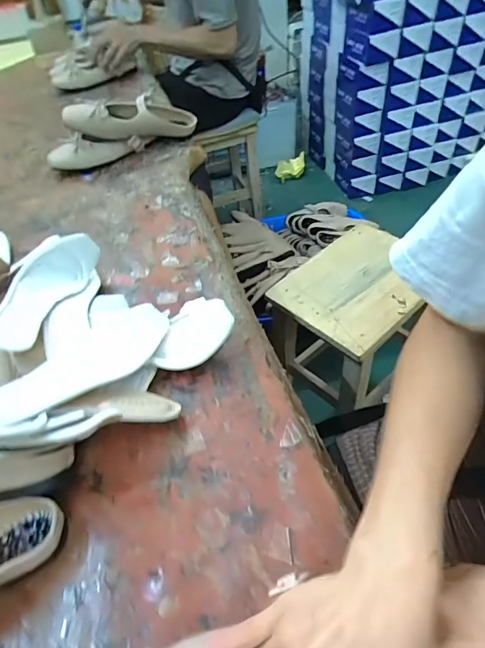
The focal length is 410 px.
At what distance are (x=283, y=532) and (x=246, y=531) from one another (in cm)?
3.2

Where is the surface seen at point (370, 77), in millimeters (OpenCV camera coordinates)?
(499, -955, 1588)

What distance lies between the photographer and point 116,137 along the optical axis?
2.666ft

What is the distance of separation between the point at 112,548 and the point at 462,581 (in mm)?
275

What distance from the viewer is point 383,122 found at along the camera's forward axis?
5.445 ft

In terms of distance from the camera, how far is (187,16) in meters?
1.491

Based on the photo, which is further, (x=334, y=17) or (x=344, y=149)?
(x=344, y=149)

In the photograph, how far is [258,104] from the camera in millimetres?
1371

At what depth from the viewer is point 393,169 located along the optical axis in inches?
72.05

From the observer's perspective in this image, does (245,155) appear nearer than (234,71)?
No

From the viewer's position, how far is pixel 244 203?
1.695 meters

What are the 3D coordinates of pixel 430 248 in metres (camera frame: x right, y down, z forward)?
(0.133, -0.053, 0.289)

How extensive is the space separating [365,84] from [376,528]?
1717mm

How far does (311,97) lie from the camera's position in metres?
2.035

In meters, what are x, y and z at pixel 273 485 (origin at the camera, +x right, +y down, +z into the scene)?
(0.029, 0.151, 0.383)

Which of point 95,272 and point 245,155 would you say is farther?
point 245,155

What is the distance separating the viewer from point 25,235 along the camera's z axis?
2.264ft

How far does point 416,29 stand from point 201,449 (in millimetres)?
1716

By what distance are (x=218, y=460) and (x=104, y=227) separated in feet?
1.555

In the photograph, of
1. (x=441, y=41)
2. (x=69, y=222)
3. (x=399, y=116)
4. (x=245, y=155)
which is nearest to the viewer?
(x=69, y=222)

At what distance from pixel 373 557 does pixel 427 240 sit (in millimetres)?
211

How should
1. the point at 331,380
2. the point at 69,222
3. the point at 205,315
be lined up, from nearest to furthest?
the point at 205,315 → the point at 69,222 → the point at 331,380

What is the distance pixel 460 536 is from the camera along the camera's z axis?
13.82 inches
